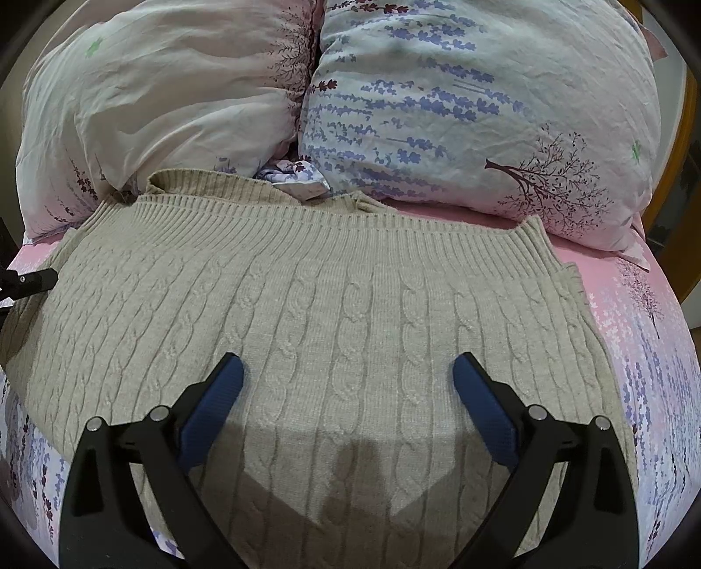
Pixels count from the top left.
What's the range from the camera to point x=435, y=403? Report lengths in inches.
3.8 inches
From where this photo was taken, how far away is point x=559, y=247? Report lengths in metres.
0.202 metres
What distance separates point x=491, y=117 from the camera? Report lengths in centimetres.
14.2 centimetres
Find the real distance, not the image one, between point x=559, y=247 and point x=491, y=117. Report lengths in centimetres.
14.5 centimetres
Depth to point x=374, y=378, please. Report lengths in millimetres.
104 millimetres
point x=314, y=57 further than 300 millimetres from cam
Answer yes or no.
no
